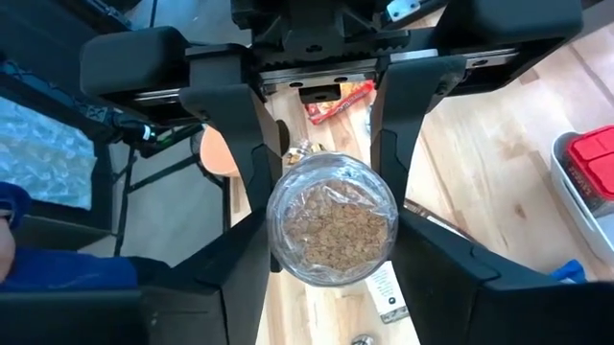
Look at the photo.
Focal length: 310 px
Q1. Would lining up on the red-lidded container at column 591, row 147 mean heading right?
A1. yes

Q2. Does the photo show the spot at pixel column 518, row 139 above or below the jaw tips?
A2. The spot at pixel column 518, row 139 appears above the jaw tips in the photo.

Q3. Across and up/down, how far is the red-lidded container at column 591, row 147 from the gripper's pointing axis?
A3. Shift 26.0 cm right and 2.7 cm down.

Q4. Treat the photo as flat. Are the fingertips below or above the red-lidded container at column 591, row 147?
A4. The fingertips appear below the red-lidded container at column 591, row 147 in the photo.

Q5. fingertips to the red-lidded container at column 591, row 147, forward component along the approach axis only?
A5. 18.6 cm or so.

